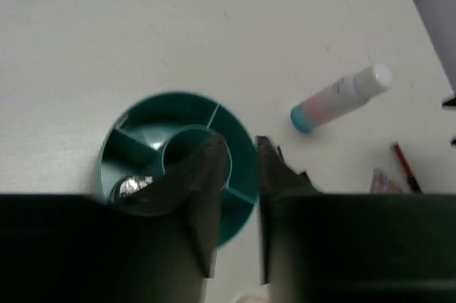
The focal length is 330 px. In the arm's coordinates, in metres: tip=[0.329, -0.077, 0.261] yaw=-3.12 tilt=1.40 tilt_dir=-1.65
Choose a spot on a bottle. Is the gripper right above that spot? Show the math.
Bottle: at (352, 91)
Where the gripper would land: (127, 218)
Gap right in the picture: about 0.216 m
Gap up in the picture: about 0.151 m
Picture right, in the arm's axes = (cos(yaw), sin(yaw)) = (cos(-3.12), sin(-3.12)) = (-1.000, -0.022)
Picture up, in the arm's axes = (-sin(yaw), cos(yaw)) = (0.022, -1.000)
Move = gap right * picture right + gap up * picture up = 0.216 * (-1.000, -0.022) + 0.151 * (0.022, -1.000) = (-0.213, -0.156) m
New position = tip + move = (0.329, -0.077) + (-0.213, -0.156) = (0.116, -0.233) m
Distance to move = sqrt((-0.213)^2 + (-0.156)^2) = 0.264 m
Lined up (within 0.02 m)? 0.264 >= 0.02, so no
